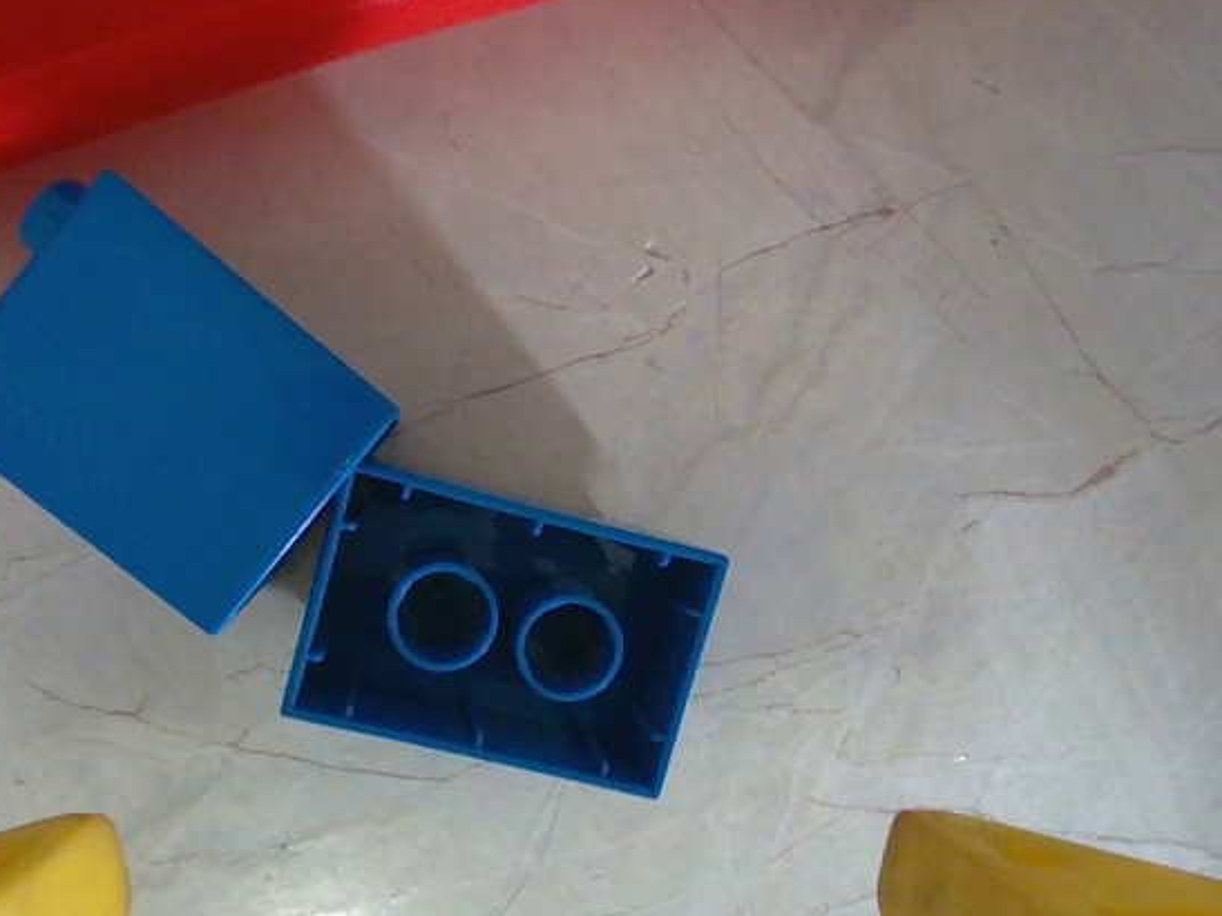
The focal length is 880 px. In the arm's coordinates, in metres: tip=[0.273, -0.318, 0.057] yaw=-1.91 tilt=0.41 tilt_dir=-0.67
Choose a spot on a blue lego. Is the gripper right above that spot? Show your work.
Blue lego: at (479, 626)
Where the gripper would land: (464, 752)
Offset right in the image: about 0.000 m
Offset up in the image: about 0.022 m
Image right, in the arm's axes = (cos(yaw), sin(yaw)) = (cos(-1.91), sin(-1.91)) = (-0.333, -0.943)
Image up, in the arm's axes = (-sin(yaw), cos(yaw)) = (0.943, -0.333)
Move = offset right * image right + offset up * image up = 0.000 * (-0.333, -0.943) + 0.022 * (0.943, -0.333) = (0.021, -0.007) m
Goal = tip + move = (0.273, -0.318) + (0.021, -0.007) = (0.294, -0.325) m
Length of the move = sqrt(0.021^2 + (-0.007)^2) = 0.022 m
Lined up (within 0.02 m)? 0.022 >= 0.02, so no
